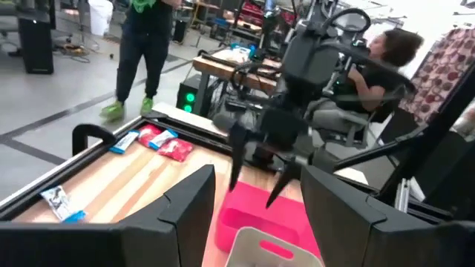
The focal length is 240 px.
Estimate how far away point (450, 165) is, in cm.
200.6
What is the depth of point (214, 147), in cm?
70.2
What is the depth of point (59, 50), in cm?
341.0
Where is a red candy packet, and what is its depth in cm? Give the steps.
Location: (177, 147)
Opposite edges: (164, 144), (188, 153)
Apparent size = √((188 − 164)² + (153 − 144)²) = 26 px
True size ≈ 6.9 cm
Distance from the camera = focal length × true size ÷ apparent size = 240 × 6.9 ÷ 26 = 63.7 cm
